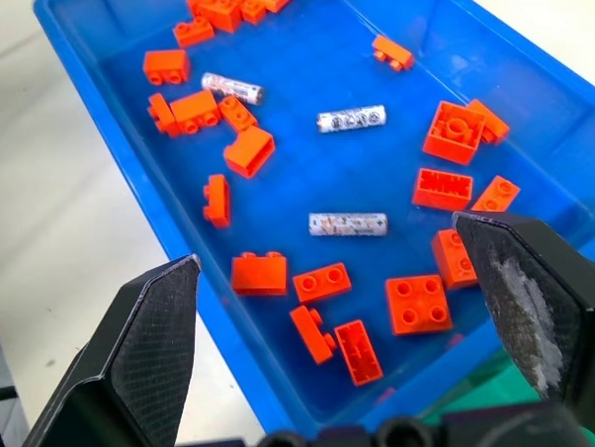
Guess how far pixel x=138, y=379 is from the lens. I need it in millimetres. 66 millimetres
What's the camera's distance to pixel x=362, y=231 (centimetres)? 22.1 centimetres
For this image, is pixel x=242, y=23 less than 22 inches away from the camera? yes
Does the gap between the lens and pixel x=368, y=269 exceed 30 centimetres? no
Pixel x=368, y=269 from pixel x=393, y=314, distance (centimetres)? 3.1 centimetres
